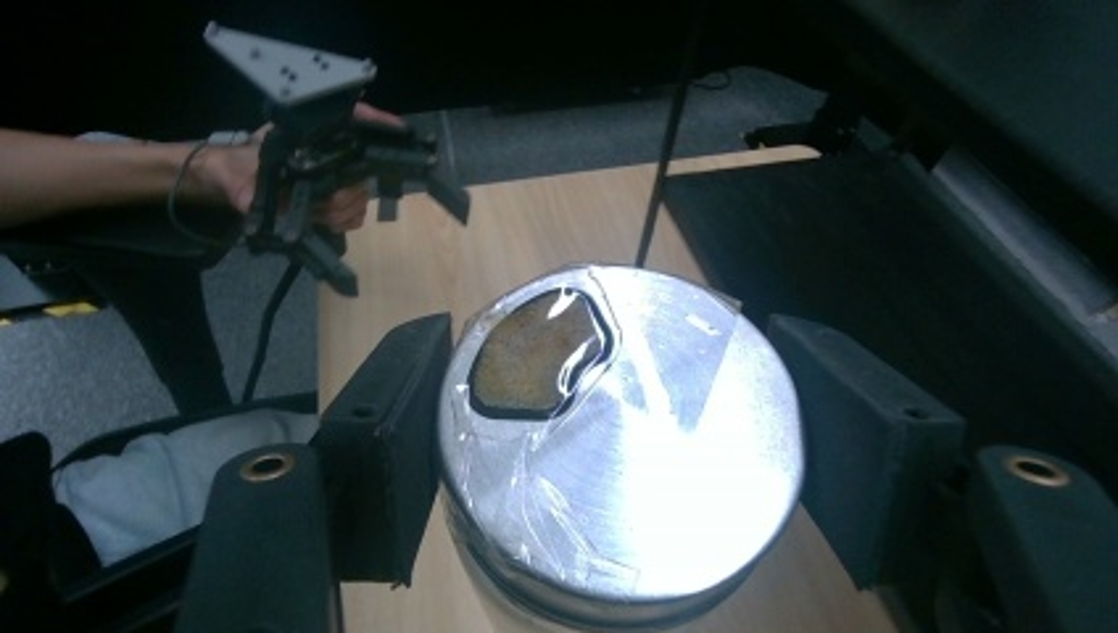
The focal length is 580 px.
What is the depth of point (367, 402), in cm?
7.3
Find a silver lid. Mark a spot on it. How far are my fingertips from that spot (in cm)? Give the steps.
Where the fingertips would meet: pixel (603, 350), depth ≈ 11.2 cm
Silver lid: pixel (618, 415), depth ≈ 8.3 cm
Ahead = object depth - fingertip depth = 8.3 - 11.2 = -2.9 cm
Right of the fingertips ≈ 0.0 cm
Down from the fingertips ≈ 0.8 cm
Total distance = √(ahead² + right² + down²) = √((-2.9)² + 0.0² + 0.8²) = 3.0 cm
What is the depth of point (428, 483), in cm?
8.6
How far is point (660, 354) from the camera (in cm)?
8.9
